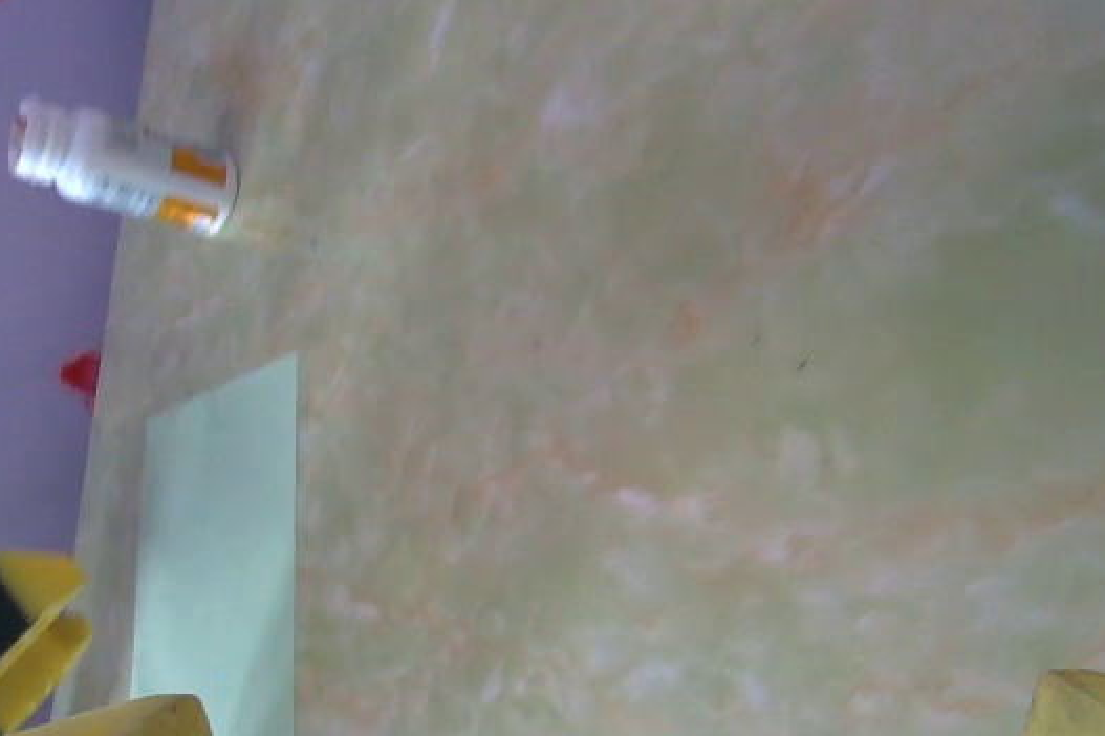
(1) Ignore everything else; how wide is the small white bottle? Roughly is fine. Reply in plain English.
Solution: Something like 50 mm.
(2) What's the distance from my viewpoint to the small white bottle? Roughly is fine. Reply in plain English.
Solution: Its depth is about 435 mm.
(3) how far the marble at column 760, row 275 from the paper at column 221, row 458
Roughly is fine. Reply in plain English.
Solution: approx 351 mm
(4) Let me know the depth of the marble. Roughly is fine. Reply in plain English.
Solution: I'd say 240 mm.
